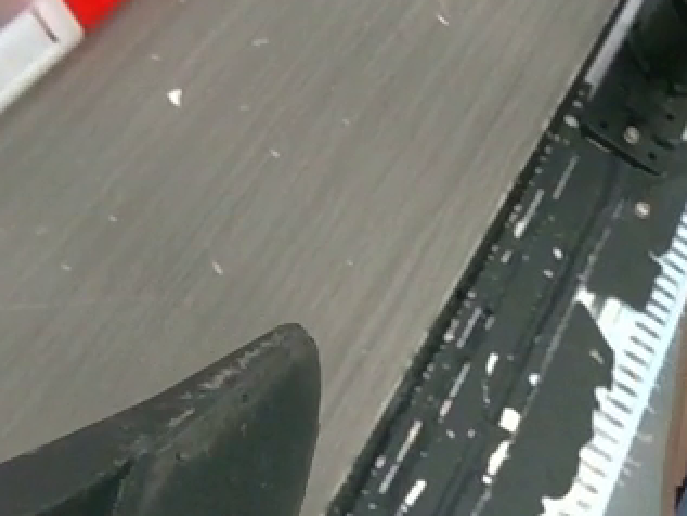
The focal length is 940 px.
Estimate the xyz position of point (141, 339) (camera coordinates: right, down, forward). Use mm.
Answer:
(-96, 40, 507)

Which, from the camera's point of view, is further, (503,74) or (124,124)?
(503,74)

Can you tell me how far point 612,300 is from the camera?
572 mm

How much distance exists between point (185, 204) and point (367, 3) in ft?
0.618

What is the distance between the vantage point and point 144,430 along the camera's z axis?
0.108 meters

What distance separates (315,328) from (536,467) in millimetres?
145

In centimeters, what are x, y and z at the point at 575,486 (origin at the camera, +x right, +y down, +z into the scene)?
(13.1, 13.0, 52.0)

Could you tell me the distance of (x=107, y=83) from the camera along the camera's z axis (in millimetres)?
559

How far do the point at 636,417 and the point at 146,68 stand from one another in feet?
1.145

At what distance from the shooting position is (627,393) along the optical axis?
1.799ft

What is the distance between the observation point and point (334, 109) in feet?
1.920

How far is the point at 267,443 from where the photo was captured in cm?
13.0

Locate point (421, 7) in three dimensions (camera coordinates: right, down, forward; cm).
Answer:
(5.3, -16.8, 63.2)

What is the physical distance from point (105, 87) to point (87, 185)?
6.1 centimetres

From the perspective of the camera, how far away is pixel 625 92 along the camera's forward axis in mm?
634

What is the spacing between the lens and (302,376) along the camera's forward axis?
0.472ft

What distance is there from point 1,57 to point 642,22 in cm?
39.8

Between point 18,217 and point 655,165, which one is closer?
point 18,217

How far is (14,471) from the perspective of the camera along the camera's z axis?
10.0 centimetres

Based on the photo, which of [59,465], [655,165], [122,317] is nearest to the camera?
[59,465]

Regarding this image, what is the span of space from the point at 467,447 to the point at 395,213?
0.145 metres

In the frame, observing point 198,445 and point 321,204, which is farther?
point 321,204

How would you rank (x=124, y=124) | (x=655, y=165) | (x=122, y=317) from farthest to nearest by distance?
(x=655, y=165), (x=124, y=124), (x=122, y=317)
